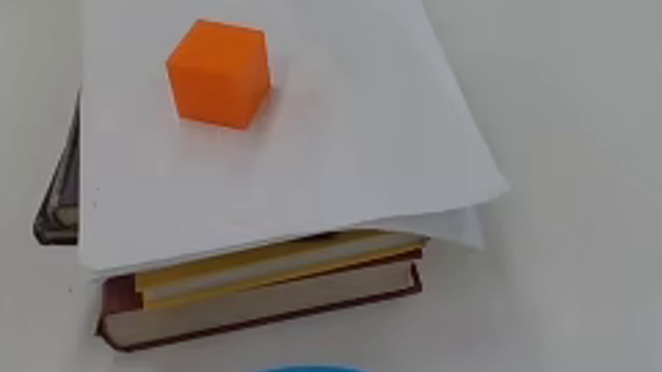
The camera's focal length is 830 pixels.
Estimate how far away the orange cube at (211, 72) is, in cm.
47.8
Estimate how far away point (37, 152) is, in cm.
61.0
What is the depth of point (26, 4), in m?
0.752
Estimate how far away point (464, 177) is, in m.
0.427
